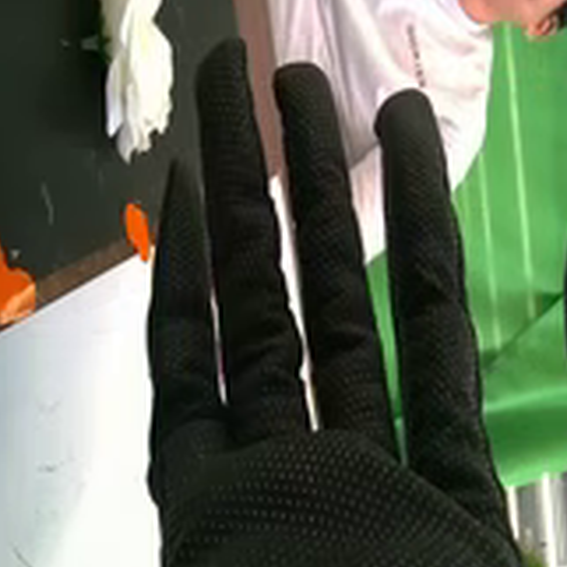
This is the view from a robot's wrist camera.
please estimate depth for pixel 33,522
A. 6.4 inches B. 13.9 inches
A.
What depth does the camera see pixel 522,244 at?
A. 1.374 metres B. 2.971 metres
A.
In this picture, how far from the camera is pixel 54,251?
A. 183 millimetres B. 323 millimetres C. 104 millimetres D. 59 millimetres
A.
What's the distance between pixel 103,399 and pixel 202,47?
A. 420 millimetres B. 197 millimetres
B.
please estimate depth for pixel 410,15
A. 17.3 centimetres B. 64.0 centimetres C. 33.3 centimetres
B.
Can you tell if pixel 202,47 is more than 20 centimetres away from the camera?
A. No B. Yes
B.
